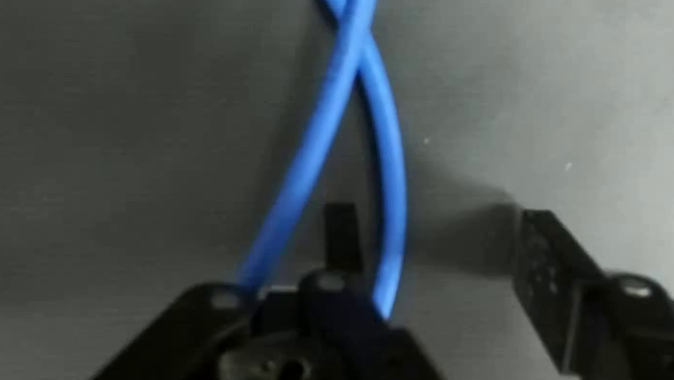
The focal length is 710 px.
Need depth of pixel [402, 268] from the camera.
roughly 177 mm
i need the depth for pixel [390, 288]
roughly 174 mm
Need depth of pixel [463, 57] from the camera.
roughly 168 mm
